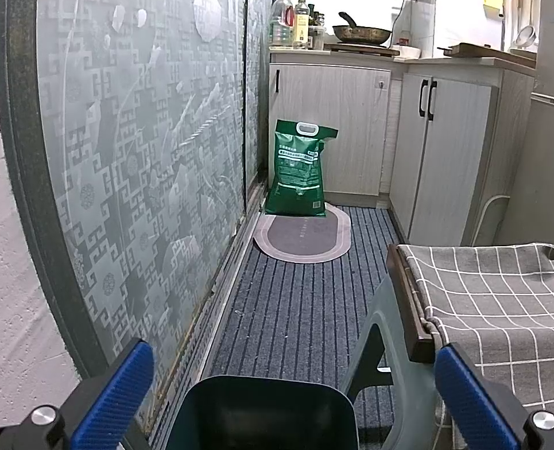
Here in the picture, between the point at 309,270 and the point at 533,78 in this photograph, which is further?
the point at 309,270

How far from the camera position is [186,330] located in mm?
702

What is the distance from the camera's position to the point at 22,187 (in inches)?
8.97

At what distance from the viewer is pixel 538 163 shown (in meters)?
0.535

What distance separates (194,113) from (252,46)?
2.095ft

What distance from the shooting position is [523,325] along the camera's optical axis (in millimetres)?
284

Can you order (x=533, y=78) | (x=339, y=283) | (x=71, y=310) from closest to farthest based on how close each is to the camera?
(x=71, y=310) < (x=533, y=78) < (x=339, y=283)

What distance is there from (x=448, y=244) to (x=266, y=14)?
1.349 m

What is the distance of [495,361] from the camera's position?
244mm

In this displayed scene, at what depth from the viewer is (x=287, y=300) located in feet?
3.439

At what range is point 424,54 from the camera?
4.756 ft

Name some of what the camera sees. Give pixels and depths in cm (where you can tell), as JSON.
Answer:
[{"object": "oval mat", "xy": [303, 237], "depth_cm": 141.4}, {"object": "dark teal trash bin", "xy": [260, 449], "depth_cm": 49.2}, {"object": "green sack", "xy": [301, 171], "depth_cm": 153.3}, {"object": "patterned frosted glass sliding door", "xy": [146, 122]}]

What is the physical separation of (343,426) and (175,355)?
36.8 cm

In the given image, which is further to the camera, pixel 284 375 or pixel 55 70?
pixel 284 375

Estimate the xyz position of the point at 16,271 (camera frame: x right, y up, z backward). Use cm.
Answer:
(-18.7, -3.1, -20.1)

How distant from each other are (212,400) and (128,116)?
40.5 centimetres

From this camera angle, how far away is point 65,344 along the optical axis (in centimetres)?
27.2

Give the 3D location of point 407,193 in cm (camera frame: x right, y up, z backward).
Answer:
(50.8, 12.8, -130.7)
